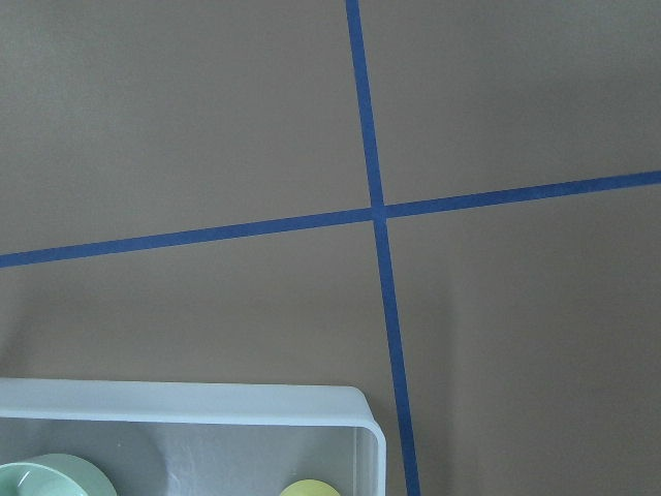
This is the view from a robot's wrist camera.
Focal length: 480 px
Q1. Please report the distance between the lens and the bowl at pixel (51, 477). Give it in m. Answer in a sentence.
A1. The bowl at pixel (51, 477) sits about 0.376 metres away.

Q2. The bowl at pixel (51, 477) and the surface at (614, 84): distance, in m? Tell me briefly.
A2. Looks like 0.529 metres.

Q3. Estimate how far the surface at (608, 427) lies from the surface at (257, 363) in the physical scene. Give it in m. Answer in a sentence.
A3. It's about 0.269 metres.

